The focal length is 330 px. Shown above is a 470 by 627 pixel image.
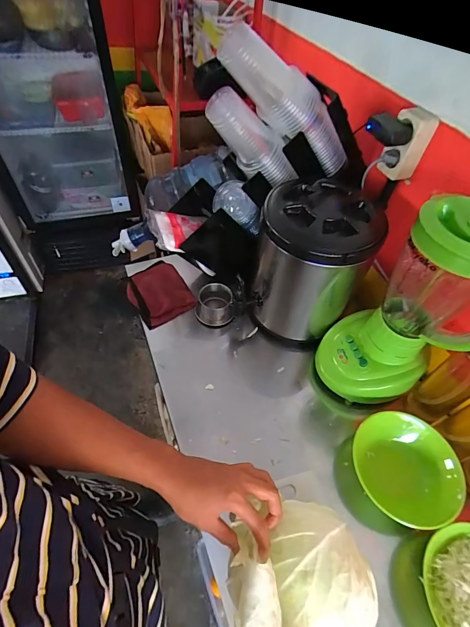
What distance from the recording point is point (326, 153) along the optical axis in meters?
0.65

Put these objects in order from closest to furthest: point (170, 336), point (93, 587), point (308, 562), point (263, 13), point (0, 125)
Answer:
1. point (93, 587)
2. point (308, 562)
3. point (170, 336)
4. point (263, 13)
5. point (0, 125)

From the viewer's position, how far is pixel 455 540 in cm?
49.1

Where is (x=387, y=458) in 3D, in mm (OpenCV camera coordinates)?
(260, 247, 564)

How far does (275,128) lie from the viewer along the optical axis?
62.4 cm

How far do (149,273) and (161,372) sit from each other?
0.872ft

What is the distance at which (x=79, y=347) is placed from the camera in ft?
5.50

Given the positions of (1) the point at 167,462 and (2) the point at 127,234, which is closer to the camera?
(1) the point at 167,462

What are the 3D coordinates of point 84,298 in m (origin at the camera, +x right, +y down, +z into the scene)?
(-0.794, -0.078, 1.753)

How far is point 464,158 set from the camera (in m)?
0.57

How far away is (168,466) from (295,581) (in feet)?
0.65

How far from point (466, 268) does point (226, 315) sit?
0.46 meters

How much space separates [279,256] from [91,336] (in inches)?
53.56

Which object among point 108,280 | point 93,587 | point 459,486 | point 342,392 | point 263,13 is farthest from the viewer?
point 108,280

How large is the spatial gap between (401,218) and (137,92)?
3.565 ft

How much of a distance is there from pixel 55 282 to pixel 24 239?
277 millimetres

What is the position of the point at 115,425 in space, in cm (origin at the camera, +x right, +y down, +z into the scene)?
(-14.7, 13.9, 41.0)

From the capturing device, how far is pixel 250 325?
29.68 inches

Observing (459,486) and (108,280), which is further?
(108,280)

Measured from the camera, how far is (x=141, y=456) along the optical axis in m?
0.40

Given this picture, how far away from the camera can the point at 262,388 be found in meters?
0.68

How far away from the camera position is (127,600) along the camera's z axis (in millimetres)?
340

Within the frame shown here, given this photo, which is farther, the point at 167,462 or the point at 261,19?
the point at 261,19
